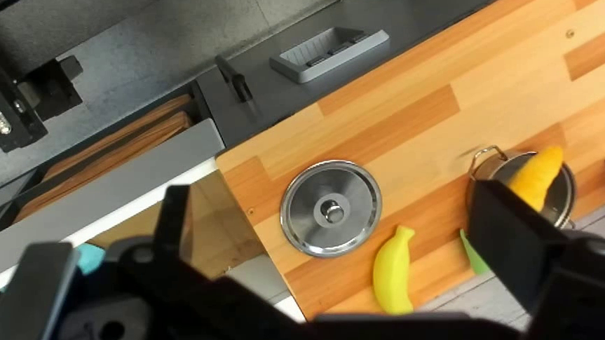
Input: How far off is the surface at (589,121) from whoever took this picture?
Output: approximately 51.2 cm
Input: How much farther from the viewer is the lid near (327,204) than the surface at (490,325)?
Output: approximately 36.7 cm
Input: Say whether the surface at (2,73) sits closer to the lens than the surface at (265,125) does.
Output: yes
